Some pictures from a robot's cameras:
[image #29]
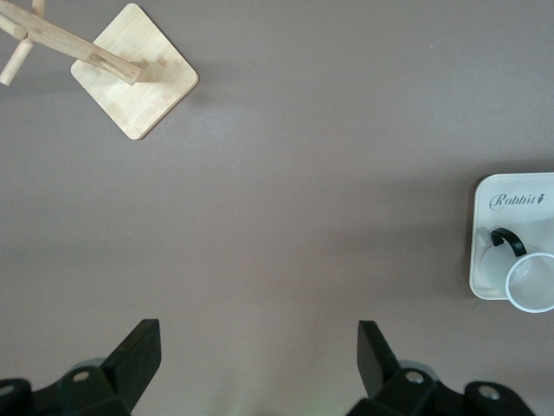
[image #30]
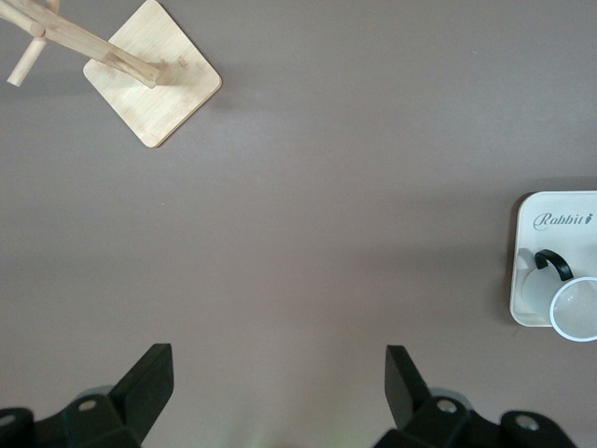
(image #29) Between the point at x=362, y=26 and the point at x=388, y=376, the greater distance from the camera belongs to the point at x=362, y=26.
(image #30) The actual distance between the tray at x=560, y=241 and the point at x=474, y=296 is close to 16 centimeters.
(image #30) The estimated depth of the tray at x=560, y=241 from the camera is 56 centimeters.
